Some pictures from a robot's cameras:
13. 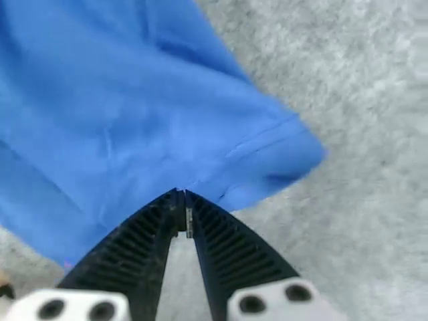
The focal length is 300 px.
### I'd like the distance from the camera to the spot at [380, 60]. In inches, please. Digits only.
5.0

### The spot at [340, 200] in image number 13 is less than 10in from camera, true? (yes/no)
Yes.

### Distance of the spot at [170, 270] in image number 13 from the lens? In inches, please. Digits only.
8.1

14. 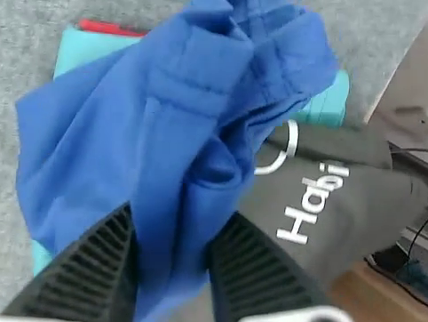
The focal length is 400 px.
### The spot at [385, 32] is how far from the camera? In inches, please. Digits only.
11.0

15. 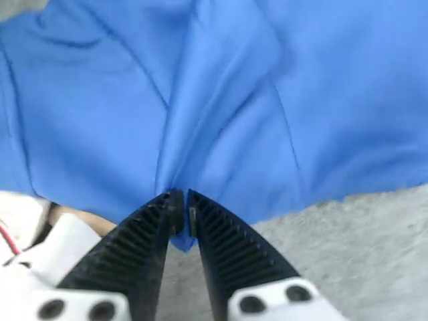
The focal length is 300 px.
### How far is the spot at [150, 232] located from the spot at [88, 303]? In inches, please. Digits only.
1.4

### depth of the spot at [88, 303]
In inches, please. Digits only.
2.8

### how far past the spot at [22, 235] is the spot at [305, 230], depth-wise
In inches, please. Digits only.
1.2

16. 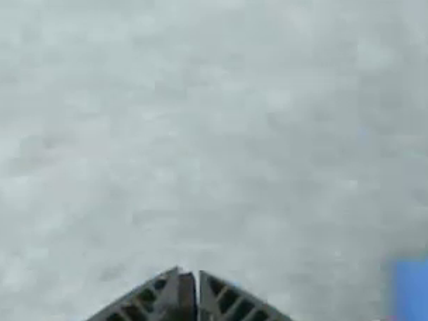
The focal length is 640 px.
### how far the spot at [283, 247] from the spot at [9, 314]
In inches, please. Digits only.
5.8

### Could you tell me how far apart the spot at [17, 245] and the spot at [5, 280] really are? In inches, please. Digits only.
0.8

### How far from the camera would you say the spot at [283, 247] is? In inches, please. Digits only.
13.4

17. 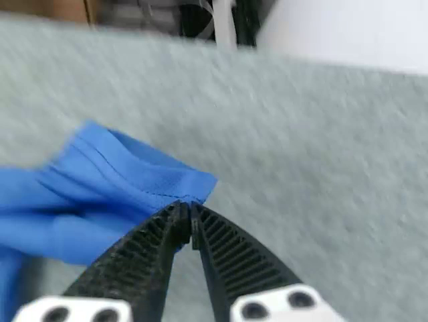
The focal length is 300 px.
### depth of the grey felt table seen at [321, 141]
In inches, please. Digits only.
12.2

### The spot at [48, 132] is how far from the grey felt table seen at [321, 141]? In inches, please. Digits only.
10.2

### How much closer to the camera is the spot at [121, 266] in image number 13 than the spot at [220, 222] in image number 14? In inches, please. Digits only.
0.8

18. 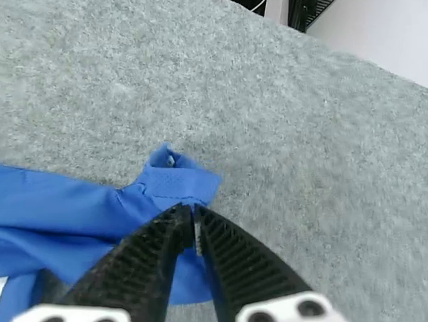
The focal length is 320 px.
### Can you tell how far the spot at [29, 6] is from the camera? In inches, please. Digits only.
9.7

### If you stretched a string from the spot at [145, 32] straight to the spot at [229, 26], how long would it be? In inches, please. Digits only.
2.9

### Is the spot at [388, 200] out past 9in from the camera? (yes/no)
Yes.

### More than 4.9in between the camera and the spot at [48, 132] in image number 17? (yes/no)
Yes.

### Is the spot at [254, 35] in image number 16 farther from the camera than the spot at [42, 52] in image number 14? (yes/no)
Yes.

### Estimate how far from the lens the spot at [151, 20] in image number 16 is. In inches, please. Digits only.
14.5

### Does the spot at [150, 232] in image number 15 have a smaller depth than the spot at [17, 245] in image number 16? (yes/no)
Yes.

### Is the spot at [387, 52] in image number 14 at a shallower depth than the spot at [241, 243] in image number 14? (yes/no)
No.

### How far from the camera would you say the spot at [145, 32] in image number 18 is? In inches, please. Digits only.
10.3

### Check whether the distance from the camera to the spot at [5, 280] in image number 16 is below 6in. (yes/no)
No.

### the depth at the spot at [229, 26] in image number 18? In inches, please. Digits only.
11.1

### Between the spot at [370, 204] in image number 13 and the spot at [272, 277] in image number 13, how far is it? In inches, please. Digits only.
4.1

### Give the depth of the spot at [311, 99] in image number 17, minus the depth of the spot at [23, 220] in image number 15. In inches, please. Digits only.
6.2

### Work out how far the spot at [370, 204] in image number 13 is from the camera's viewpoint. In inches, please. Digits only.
6.4

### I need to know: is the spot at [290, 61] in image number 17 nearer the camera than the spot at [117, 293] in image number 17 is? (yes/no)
No.

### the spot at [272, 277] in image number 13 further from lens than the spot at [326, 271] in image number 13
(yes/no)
No.

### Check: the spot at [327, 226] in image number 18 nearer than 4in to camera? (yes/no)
No.

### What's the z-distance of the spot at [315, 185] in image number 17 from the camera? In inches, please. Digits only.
11.7

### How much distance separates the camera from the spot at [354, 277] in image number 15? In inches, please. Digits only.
8.3

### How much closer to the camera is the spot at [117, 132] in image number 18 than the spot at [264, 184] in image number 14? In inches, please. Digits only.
1.6

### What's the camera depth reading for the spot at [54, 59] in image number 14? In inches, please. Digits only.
10.3

